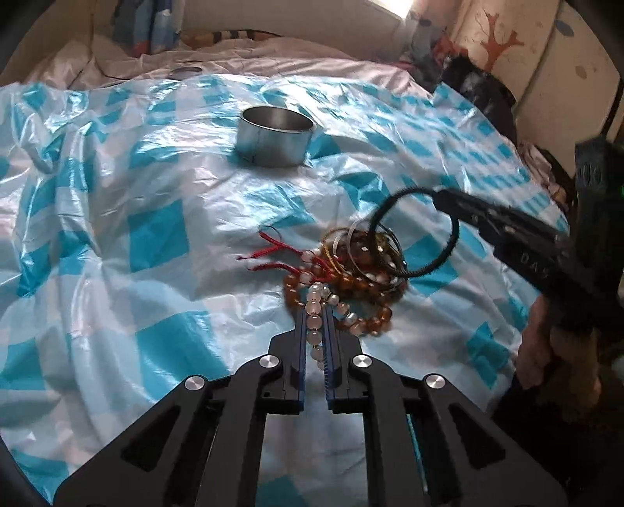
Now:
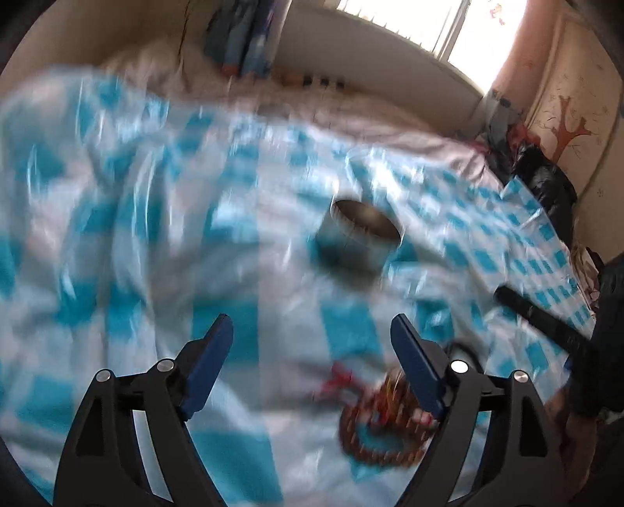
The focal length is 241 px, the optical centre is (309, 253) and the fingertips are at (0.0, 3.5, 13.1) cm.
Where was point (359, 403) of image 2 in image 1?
[297, 266]
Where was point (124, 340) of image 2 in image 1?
[75, 276]
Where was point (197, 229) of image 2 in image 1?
[124, 165]
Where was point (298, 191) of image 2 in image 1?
[214, 117]
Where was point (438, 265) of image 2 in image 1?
[362, 152]
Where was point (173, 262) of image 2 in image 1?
[107, 198]
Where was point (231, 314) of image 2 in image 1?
[159, 217]
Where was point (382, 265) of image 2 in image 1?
[303, 157]
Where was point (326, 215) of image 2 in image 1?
[239, 125]
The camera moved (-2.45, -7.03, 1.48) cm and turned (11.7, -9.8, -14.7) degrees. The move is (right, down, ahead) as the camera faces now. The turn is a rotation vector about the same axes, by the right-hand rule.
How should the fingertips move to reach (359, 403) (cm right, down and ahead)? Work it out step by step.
Same point in image 1: (297, 266)
Lens distortion: too large to triangulate
Estimated depth ≈ 16.6 cm
Right of the camera ≈ 4.1 cm
Down from the camera ≈ 12.2 cm
Offset = (right, down, depth) - fingertips = (4.1, 12.2, 16.6) - (0.0, 3.5, 13.1) = (4.1, 8.7, 3.5) cm
Is that point where the fingertips would close? no
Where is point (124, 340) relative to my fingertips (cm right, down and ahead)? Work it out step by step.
Same point in image 1: (75, 276)
Lens distortion: too large to triangulate
Estimated depth ≈ 14.0 cm
Right of the camera ≈ -14.7 cm
Down from the camera ≈ 6.9 cm
Offset = (right, down, depth) - fingertips = (-14.7, 6.9, 14.0) - (0.0, 3.5, 13.1) = (-14.7, 3.4, 0.9) cm
Is that point where the fingertips would close? no
